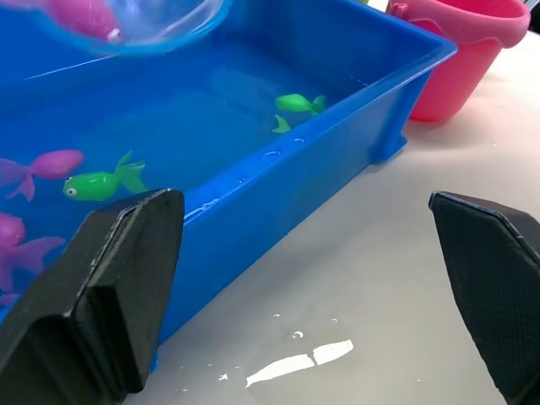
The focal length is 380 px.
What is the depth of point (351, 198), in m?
0.26
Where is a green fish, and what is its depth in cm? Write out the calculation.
Location: (99, 184)
Edges: (64, 188), (141, 170)
Size in the image = sqrt((141 - 64)**2 + (188 - 170)**2) = 79 px
Physical size ~ 3.9 cm
Distance from the camera = focal length * physical size / size in the image = 380 * 3.9 / 79 = 18.8 cm
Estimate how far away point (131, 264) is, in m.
0.06
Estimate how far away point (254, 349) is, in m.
0.18
